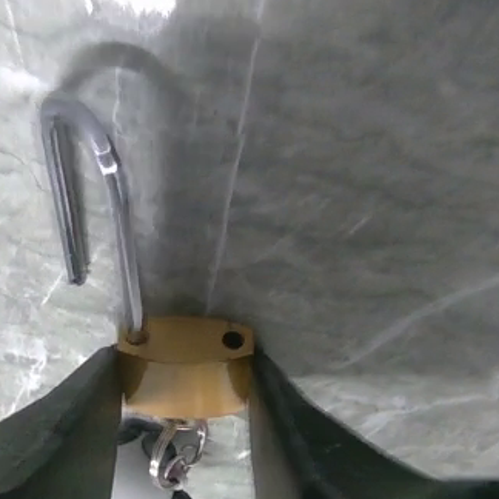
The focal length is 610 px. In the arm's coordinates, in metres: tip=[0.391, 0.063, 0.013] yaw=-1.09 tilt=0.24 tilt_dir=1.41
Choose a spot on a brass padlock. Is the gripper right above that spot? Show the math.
Brass padlock: pixel (185, 364)
Where the gripper would land: (188, 363)
Gap right in the picture ≈ 0.003 m
Gap up in the picture ≈ 0.014 m
Picture right, in the arm's axes = (cos(yaw), sin(yaw)) = (cos(-1.09), sin(-1.09)) = (0.462, -0.887)
Picture up, in the arm's axes = (-sin(yaw), cos(yaw)) = (0.887, 0.462)
Move = gap right × picture right + gap up × picture up = 0.003 × (0.462, -0.887) + 0.014 × (0.887, 0.462) = (0.014, 0.004) m
Target = tip + move = (0.391, 0.063) + (0.014, 0.004) = (0.405, 0.067) m
Length of the move = √(0.014² + 0.004²) = 0.015 m
Lined up (within 0.02 m)? 0.015 < 0.02, so yes
